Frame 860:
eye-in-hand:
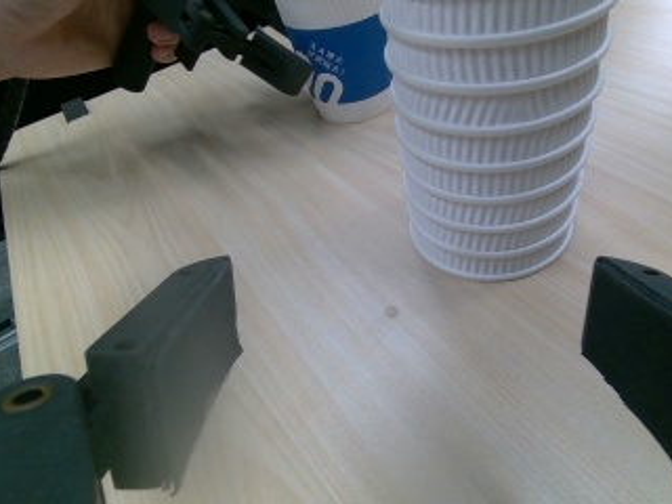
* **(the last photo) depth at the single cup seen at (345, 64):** 290 millimeters
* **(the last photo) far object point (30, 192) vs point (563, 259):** point (30, 192)
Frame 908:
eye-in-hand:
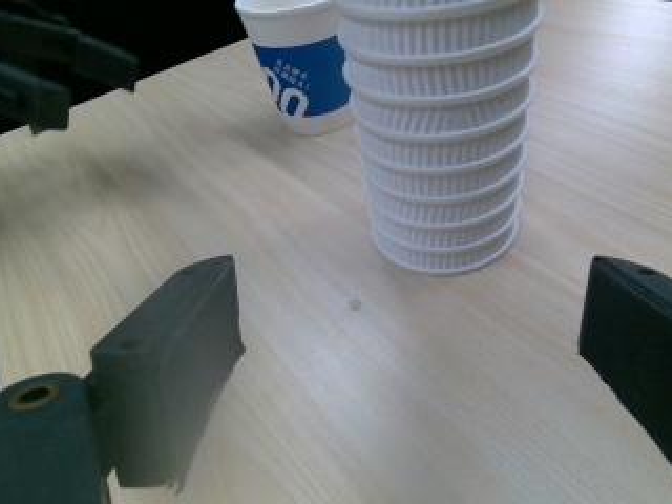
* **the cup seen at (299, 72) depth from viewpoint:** 308 millimeters
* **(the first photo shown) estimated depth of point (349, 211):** 255 millimeters
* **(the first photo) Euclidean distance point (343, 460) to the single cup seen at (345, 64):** 233 millimeters
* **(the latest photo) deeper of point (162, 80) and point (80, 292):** point (162, 80)
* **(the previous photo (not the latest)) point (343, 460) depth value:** 159 millimeters
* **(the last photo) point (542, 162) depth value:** 270 millimeters
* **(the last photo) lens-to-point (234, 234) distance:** 275 millimeters
